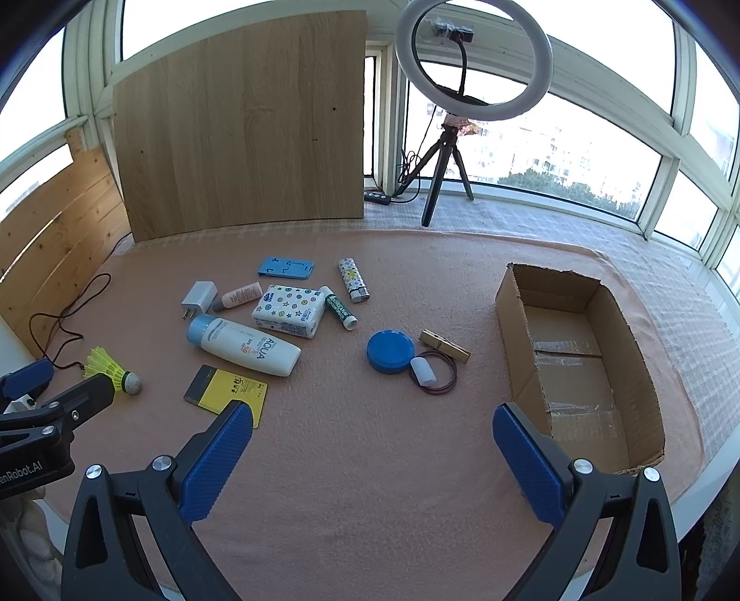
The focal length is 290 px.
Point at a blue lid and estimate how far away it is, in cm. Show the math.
Position in the image: (391, 353)
Edge pixels: (366, 351), (414, 351)
Apparent span = 414 − 366 = 48 px
True span ≈ 4.9 cm
Distance from the camera = focal length × true span / apparent span = 290 × 4.9 / 48 = 29.6 cm
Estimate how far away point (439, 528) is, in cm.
18.7
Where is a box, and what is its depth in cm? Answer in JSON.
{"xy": [289, 309], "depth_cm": 30.9}
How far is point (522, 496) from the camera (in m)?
0.199
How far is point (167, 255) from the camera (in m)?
0.441
